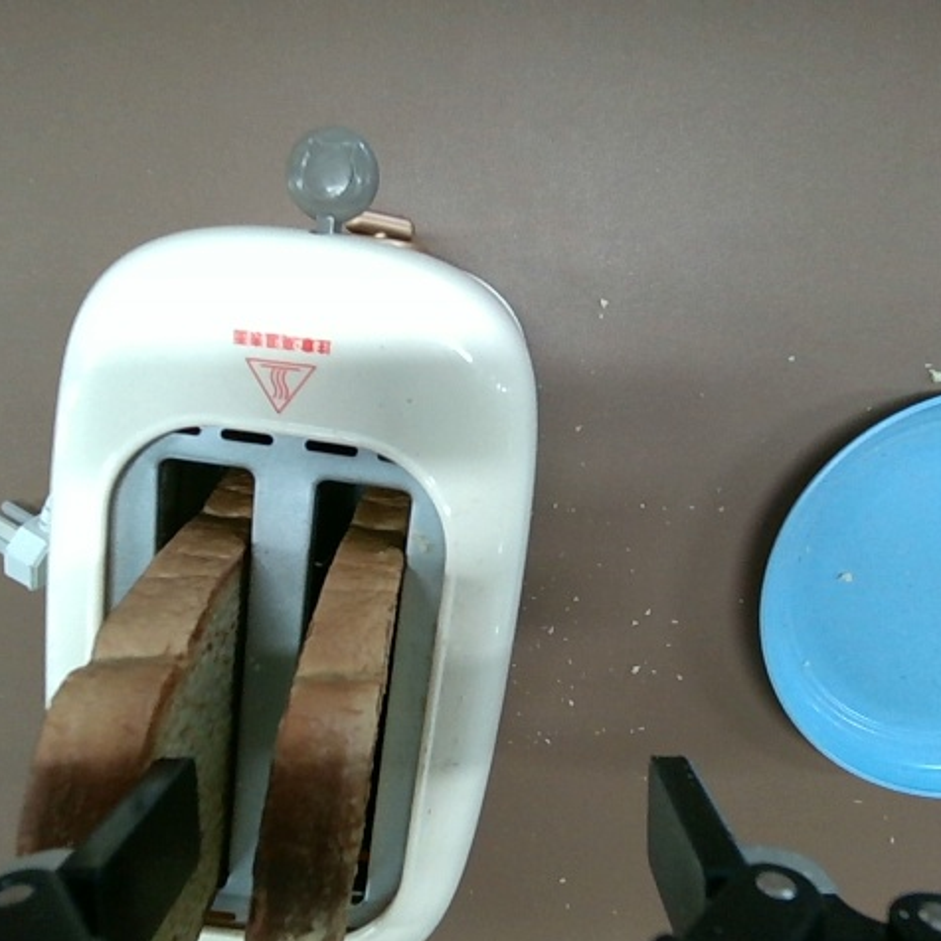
In this picture, how far from the camera is the blue plate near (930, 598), in cm? 36.1 cm.
Looking at the image, does the blue plate sit to the right of the end effector? Yes.
